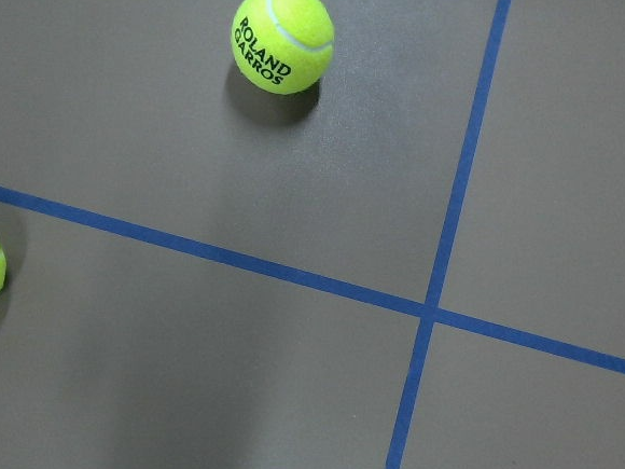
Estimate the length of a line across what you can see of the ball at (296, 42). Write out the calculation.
Physical size ≈ 6.4 cm
Endpoints: (232, 42), (332, 42)
Size in pixels = 332 − 232 = 100 px
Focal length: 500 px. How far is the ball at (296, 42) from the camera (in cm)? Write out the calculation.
Depth = focal length × physical size ÷ size in pixels = 500 × 6.4 ÷ 100 = 32.0 cm
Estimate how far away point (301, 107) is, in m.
0.364
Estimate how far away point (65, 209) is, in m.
0.345
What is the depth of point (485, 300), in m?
0.357
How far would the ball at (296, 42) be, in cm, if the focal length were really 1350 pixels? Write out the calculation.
Depth = focal length × physical size ÷ size in pixels = 1350 × 6.4 ÷ 100 = 86.4 cm
